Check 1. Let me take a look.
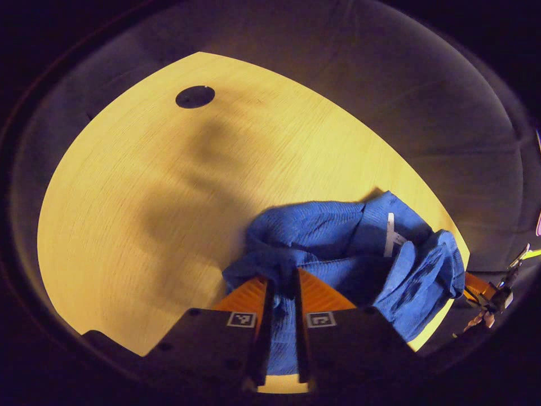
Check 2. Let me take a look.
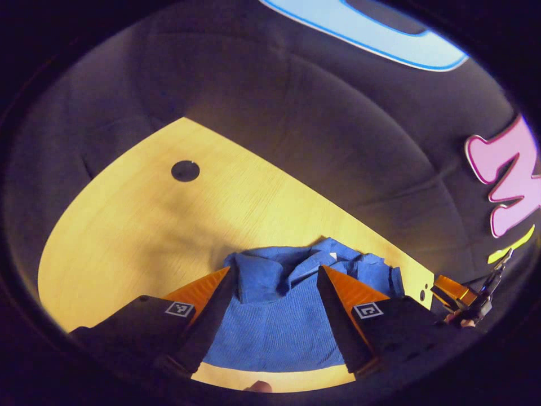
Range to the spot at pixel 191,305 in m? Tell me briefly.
The camera is 0.074 m from the spot at pixel 191,305.
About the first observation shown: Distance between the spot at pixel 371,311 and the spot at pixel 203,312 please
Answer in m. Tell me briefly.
That's roughly 0.087 m.
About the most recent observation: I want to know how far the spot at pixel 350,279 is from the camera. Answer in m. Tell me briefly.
Its depth is about 0.105 m.
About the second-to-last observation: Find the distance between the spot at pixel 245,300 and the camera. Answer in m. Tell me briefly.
Estimated at 0.093 m.
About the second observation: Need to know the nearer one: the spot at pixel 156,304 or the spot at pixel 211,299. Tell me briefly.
The spot at pixel 156,304 is nearer.
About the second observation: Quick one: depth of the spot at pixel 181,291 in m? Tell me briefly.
0.094 m.
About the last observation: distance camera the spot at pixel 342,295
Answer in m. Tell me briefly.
Its depth is about 0.088 m.
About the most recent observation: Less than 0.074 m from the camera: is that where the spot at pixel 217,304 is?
Nope.
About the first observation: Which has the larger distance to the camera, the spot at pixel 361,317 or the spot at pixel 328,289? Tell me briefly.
Looks like the spot at pixel 328,289.
